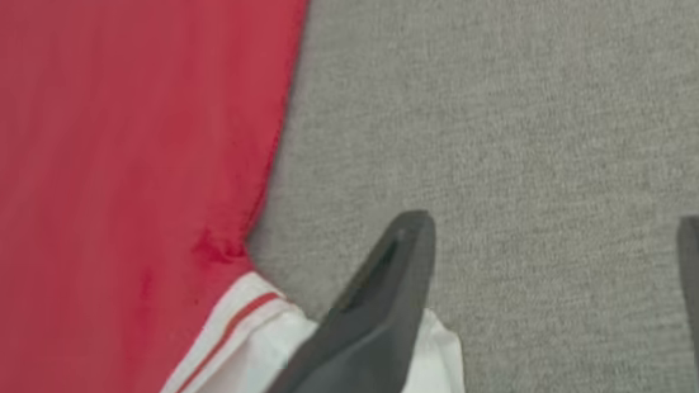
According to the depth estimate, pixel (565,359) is 14.9 cm from the camera.
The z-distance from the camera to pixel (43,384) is 21.2 cm.
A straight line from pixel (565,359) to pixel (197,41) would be 20.1 cm long.
